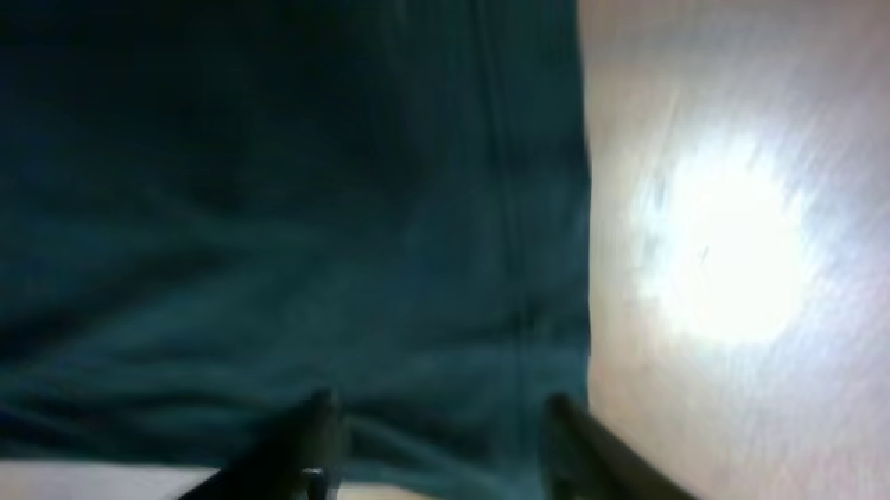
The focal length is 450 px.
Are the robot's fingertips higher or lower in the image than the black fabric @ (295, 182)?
Lower
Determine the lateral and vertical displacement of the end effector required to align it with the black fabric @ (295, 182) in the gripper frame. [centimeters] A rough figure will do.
Left by 4 centimeters, up by 3 centimeters
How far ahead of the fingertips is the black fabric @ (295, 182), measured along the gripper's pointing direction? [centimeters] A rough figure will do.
Roughly 6 centimeters
